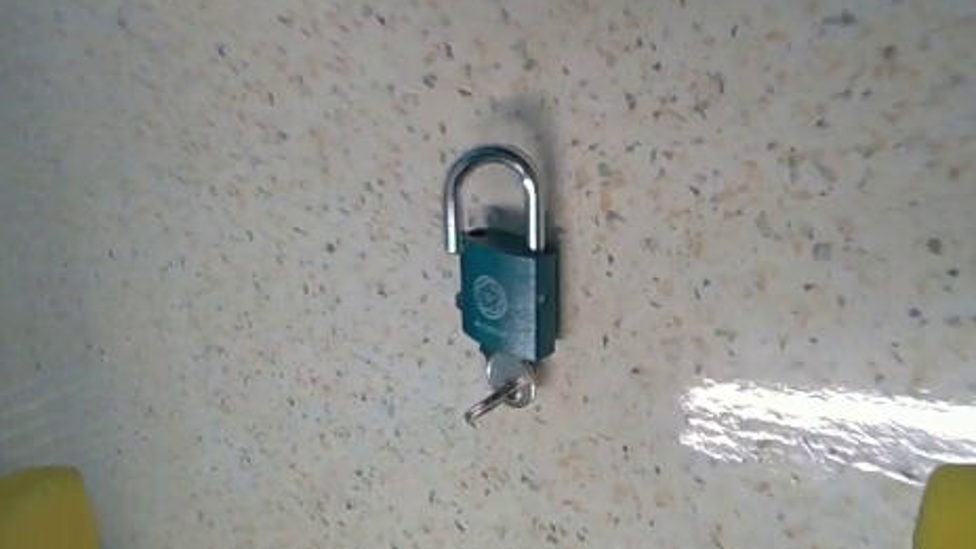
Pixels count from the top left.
how far sideways is the padlock at x=503, y=293 from the tool tip -> right: 0.1 centimetres
What's the distance to the key at x=507, y=390 from the camera position? -> 19.5 centimetres
If the gripper moves 7 centimetres in the direction it points, is it still short of the padlock at x=503, y=293, or not? (Y/N) -> Y
Need the left-right offset of the key at x=507, y=390 wrt the fingertips. -> right: 0.2 centimetres
